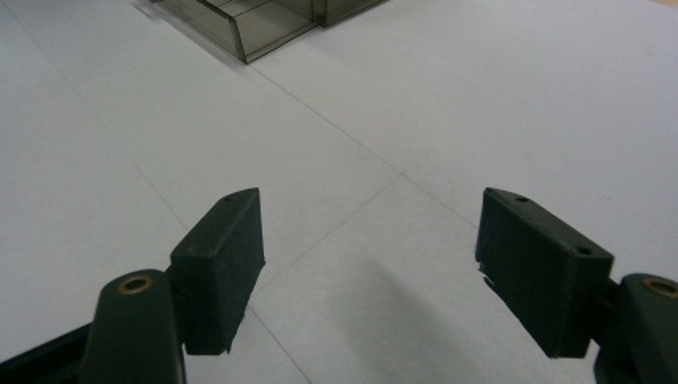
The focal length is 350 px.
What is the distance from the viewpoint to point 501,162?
0.178m

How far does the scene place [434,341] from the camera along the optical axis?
0.125 m

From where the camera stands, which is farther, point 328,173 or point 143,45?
point 143,45

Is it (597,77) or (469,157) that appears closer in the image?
(469,157)

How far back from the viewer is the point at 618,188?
0.554 feet

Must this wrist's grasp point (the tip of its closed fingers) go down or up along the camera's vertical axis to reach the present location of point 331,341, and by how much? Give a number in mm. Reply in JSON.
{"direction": "down", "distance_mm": 47}

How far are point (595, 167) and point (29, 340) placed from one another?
0.257 meters

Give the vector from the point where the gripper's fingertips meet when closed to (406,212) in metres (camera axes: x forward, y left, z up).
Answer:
(0.047, -0.022, -0.003)

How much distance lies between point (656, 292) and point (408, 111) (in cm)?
15.4

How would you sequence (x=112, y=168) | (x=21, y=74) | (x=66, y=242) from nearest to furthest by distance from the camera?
(x=66, y=242) → (x=112, y=168) → (x=21, y=74)

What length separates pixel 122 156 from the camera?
17.7 centimetres

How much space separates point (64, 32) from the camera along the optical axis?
246mm

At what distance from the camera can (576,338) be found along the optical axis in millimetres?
70

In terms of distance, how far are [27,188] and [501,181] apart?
0.747ft

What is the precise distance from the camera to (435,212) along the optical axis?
15.9cm

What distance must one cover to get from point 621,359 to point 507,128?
6.06 inches

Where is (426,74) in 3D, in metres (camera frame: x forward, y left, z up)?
(0.222, -0.056, 0.075)

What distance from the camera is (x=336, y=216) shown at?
0.157m

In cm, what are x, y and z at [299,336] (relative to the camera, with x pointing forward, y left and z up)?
(12.6, 1.4, -5.3)

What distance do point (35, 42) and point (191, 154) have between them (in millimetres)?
167

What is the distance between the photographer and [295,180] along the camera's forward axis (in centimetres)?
16.9

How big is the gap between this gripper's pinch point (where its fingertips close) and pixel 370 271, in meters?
0.039

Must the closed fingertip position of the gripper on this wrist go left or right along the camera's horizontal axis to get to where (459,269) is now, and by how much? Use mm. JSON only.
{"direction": "right", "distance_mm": 41}

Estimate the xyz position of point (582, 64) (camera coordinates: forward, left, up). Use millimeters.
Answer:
(231, -164, 85)

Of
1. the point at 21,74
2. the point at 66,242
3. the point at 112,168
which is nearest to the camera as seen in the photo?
the point at 66,242

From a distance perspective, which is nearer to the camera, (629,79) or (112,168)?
(112,168)

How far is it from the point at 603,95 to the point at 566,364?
0.174m
